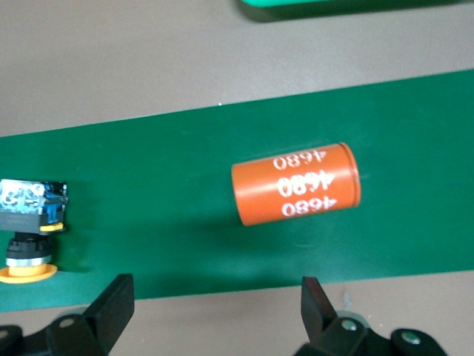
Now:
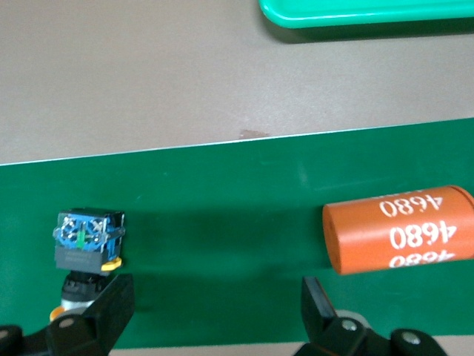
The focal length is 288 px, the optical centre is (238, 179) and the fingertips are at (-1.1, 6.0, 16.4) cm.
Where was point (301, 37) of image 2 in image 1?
[272, 16]
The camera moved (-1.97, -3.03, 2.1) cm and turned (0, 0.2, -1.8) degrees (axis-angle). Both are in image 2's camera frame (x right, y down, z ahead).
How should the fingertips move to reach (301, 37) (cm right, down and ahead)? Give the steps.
In image 1: (272, 16)
Lens distortion: small
With the camera's turn undone = (272, 16) rotated by (0, -0.2, 1.8) degrees = (276, 17)
Parallax in x = 276 - 301 = -25 px
Pixels from centre = 276 - 238 = 38 px
Depth = (focal length * move right - pixels from centre * move ahead) / parallax = (288 * (-1.97) - 38 * 2.1) / (-25) = (-567.36 - 79.8) / (-25) = -647.16 / (-25) = 25.9 cm
Right of the camera = (x - centre x) * depth / focal length = (301 - 238) * 25.9 / 288 = 5.7 cm
Down from the camera = (y - centre y) * depth / focal length = (37 - 179) * 25.9 / 288 = -12.8 cm
Offset = (right, down, depth) - fingertips = (5.7, -12.8, 25.9) - (-1.1, 6.0, 16.4) = (6.8, -18.8, 9.5) cm
Would closing now pinch that exact spot? no
